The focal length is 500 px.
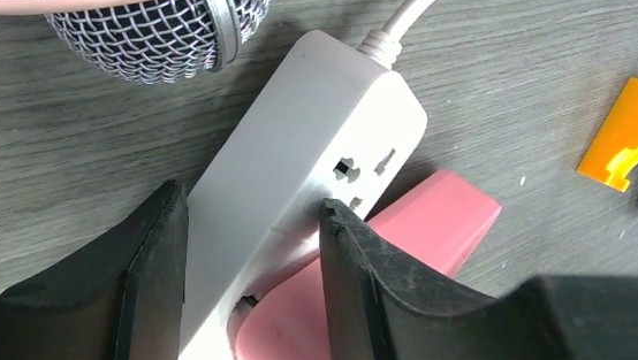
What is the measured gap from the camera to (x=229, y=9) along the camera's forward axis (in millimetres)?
92

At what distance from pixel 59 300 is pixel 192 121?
0.309 ft

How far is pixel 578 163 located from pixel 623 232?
14.0 cm

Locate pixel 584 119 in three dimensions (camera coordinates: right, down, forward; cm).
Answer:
(15.3, -3.6, 30.2)

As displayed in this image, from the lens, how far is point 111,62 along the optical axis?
3.79 inches

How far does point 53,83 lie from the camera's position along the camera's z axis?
12.3cm

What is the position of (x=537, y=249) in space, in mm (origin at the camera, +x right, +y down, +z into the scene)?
(141, 44, 344)

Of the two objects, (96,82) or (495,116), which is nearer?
(96,82)

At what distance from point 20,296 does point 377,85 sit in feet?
0.322

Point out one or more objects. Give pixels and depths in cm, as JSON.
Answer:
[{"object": "white power strip", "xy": [298, 137], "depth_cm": 13.9}]

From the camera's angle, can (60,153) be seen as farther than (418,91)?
No

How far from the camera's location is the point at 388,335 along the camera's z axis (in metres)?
0.069

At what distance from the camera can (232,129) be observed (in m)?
0.163

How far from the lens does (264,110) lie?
145mm

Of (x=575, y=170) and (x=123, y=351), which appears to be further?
(x=575, y=170)

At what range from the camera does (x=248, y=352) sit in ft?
0.461

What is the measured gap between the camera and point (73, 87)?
4.99 inches
